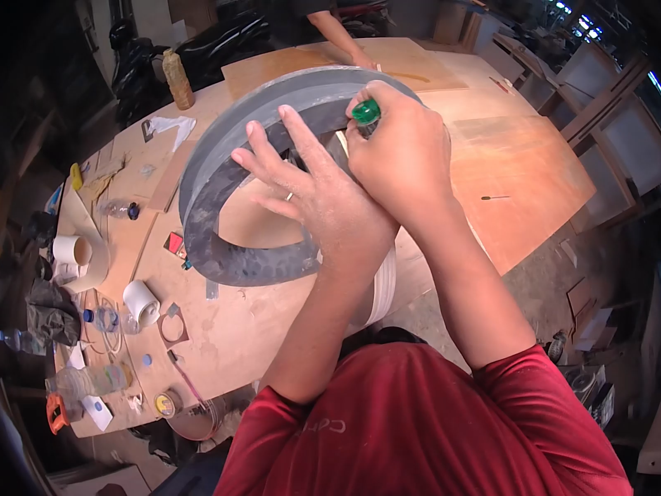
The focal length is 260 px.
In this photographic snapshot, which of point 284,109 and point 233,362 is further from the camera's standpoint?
point 233,362

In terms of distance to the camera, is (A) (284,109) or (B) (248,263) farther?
(B) (248,263)

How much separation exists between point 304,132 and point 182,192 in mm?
218

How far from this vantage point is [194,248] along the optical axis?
0.329 meters

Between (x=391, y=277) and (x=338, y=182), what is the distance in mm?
139

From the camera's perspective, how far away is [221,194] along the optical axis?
26.8 cm

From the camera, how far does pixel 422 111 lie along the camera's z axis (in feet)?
0.545

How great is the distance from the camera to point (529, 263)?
1.523m

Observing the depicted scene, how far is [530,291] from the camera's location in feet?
4.979

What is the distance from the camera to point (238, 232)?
70.6 cm

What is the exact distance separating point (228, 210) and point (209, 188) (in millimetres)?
497

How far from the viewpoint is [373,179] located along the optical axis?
0.193 meters

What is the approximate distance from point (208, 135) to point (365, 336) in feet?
4.397

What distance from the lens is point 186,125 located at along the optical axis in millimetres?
816

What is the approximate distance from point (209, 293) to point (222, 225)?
20.2 centimetres

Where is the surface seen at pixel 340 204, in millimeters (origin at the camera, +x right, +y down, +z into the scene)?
(8, -37, 217)

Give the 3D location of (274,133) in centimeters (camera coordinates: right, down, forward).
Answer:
(-5.7, -11.3, 22.9)

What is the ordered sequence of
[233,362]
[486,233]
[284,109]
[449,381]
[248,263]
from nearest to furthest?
[284,109], [449,381], [248,263], [233,362], [486,233]

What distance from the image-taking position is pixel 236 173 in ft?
0.823

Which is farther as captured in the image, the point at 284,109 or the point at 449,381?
the point at 449,381

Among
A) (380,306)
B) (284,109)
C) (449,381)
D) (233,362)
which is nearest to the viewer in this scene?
(284,109)

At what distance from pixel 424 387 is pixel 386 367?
0.087 m

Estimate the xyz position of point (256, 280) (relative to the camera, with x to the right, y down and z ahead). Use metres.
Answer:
(-0.160, 0.069, 0.533)
